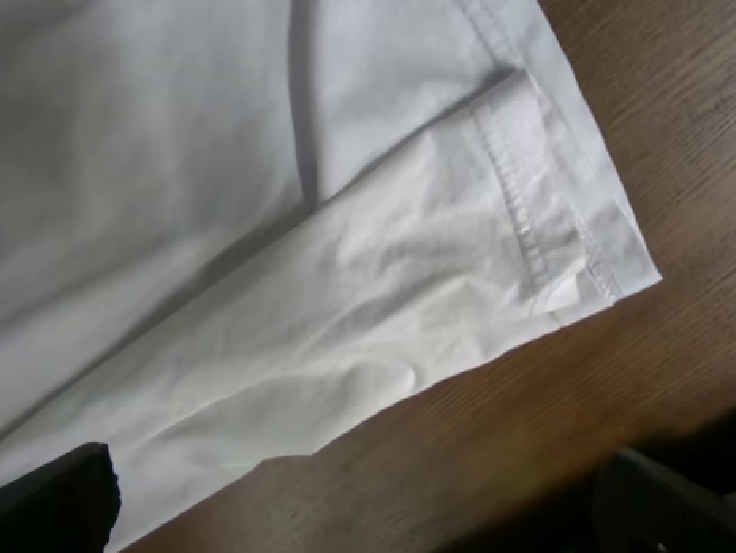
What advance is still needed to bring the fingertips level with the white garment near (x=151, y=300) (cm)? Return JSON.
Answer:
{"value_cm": 14.1}
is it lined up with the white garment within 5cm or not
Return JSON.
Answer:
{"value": false}
